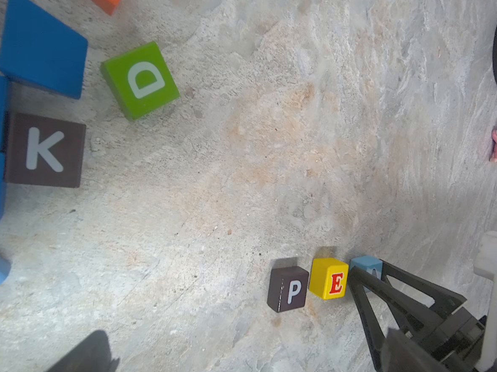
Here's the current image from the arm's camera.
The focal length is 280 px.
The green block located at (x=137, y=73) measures 3.0 centimetres across.
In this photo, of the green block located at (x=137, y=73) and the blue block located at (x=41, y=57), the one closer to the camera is the blue block.
